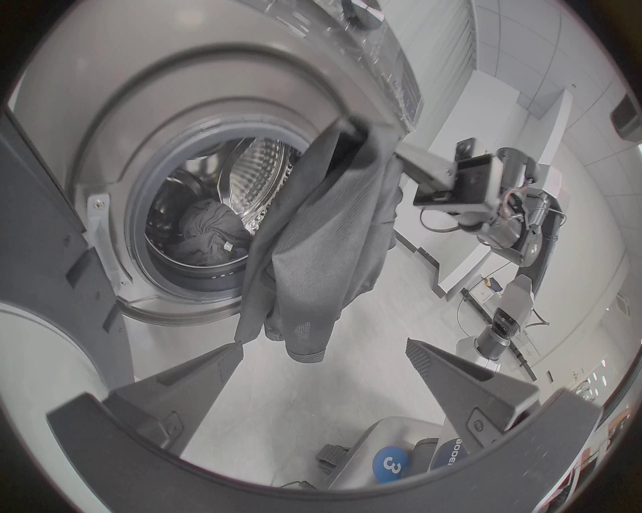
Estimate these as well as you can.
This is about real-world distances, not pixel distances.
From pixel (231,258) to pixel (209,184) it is 21 cm.
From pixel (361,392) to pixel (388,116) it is 86 cm.
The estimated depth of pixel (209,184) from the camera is 39 cm.
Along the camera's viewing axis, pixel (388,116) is 24 cm out.
